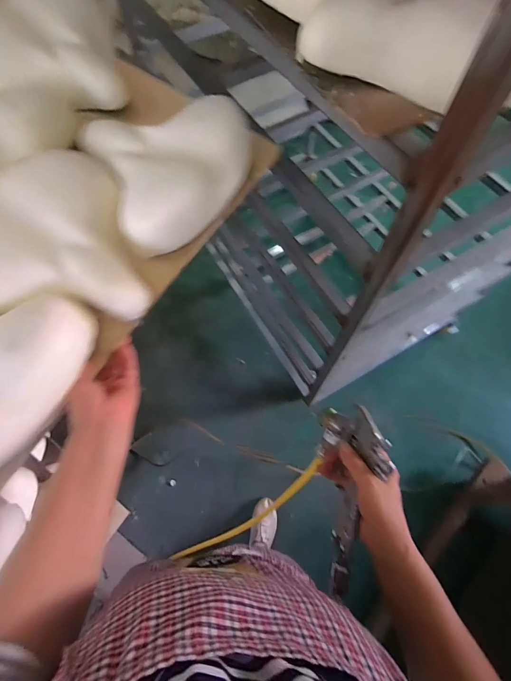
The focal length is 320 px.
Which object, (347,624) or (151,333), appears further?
(151,333)

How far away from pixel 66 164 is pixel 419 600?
66.5 cm

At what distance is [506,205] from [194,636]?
32.25 inches

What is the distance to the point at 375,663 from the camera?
245mm

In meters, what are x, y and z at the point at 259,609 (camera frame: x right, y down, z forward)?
(0.003, 0.211, 0.254)

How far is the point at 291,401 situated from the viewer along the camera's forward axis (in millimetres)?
1333

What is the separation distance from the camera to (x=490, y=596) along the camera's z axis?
98.4 centimetres

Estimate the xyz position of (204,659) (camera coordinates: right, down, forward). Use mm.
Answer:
(-31, 195, 197)

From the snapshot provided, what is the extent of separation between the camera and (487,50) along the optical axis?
0.231 metres

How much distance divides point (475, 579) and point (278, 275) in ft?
3.818

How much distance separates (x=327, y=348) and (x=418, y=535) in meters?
0.822

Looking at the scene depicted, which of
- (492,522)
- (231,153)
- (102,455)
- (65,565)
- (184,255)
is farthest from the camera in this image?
(492,522)

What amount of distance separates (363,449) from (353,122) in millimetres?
374

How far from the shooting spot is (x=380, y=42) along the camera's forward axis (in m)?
0.326

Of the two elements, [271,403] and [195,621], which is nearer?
[195,621]

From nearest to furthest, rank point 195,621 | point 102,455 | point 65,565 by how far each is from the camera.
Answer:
1. point 195,621
2. point 65,565
3. point 102,455

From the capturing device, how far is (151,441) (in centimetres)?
125.3

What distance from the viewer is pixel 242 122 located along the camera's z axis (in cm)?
43.7

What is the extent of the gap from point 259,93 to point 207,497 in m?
1.514

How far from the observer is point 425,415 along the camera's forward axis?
1431mm

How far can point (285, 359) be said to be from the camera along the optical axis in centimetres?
124.6

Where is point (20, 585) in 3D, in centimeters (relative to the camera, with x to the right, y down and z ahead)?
(-20.4, 21.2, 28.0)

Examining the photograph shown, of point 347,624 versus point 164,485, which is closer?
point 347,624
